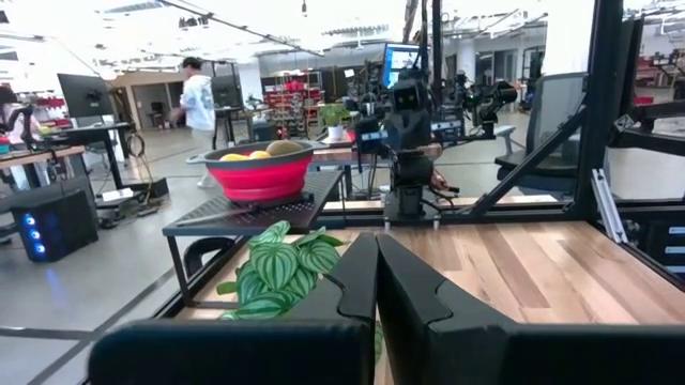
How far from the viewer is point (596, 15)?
62.0cm

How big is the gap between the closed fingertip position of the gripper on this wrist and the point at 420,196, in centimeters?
68.5

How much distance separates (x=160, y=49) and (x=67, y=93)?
1.31 metres

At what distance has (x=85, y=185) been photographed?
326.9 centimetres

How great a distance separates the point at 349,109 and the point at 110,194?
3232 mm

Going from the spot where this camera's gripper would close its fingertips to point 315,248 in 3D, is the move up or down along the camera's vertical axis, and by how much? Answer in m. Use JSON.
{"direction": "down", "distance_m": 0.045}

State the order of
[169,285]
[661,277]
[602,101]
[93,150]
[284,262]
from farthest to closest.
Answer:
[93,150]
[169,285]
[602,101]
[661,277]
[284,262]

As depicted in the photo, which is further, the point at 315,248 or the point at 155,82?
the point at 155,82

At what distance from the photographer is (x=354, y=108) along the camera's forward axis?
7.022 feet

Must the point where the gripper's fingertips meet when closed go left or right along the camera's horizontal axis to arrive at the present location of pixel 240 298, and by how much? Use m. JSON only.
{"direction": "left", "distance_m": 0.129}

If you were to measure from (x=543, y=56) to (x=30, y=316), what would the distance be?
5.28m

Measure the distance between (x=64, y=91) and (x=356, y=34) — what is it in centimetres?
331.8

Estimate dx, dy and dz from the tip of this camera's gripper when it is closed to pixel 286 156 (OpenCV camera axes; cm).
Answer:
(-9.9, -7.8, 41.9)

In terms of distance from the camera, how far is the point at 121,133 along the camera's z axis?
13.807 ft

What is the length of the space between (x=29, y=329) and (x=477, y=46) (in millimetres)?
4841

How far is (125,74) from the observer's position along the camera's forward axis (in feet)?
15.01

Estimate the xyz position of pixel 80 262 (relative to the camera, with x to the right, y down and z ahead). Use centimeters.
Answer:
(-215.4, 54.6, 280.1)

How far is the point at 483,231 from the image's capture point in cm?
72.4

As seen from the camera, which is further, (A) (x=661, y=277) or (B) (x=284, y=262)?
(A) (x=661, y=277)

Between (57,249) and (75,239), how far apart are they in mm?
172

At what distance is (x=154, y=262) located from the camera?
105.56 inches

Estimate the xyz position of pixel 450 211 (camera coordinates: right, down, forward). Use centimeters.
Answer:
(23.7, 3.5, 78.1)

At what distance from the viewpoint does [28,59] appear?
4.02 meters

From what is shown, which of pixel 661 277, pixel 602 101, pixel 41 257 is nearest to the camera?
pixel 661 277

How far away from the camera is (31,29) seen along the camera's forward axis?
4.08 m

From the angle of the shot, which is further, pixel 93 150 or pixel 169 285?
pixel 93 150

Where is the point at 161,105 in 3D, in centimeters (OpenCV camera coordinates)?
(-257.1, -126.7, 482.7)
